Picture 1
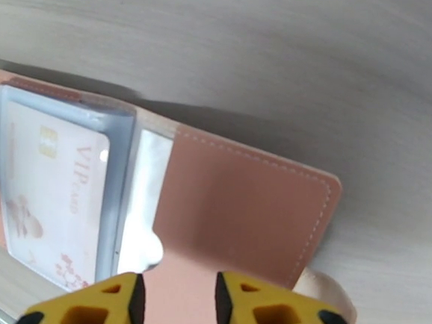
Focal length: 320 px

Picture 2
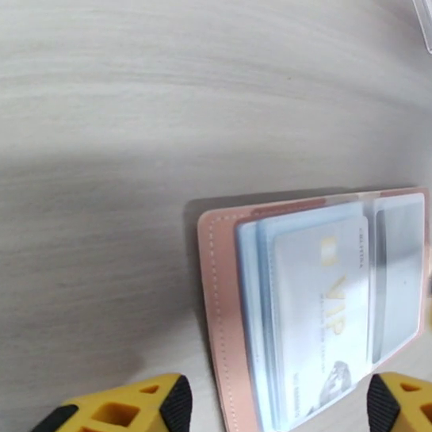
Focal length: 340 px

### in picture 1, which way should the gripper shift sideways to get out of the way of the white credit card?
Right

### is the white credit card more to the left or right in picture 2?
Right

